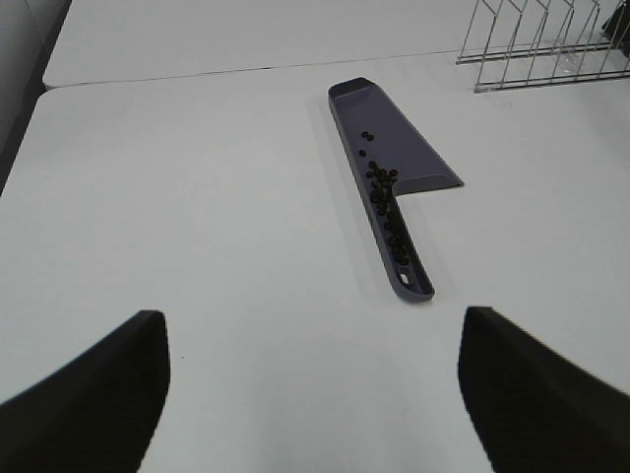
(1) Say the depth of the spot at (369,250). Use cm.
Solution: About 33.1 centimetres.
(2) Say the depth of the spot at (347,272). Use cm.
Solution: About 31.9 centimetres.
(3) Say the depth of the spot at (444,338). Use cm.
Solution: About 28.8 centimetres.
(4) Say the depth of the spot at (291,382). Use cm.
Solution: About 27.0 centimetres.
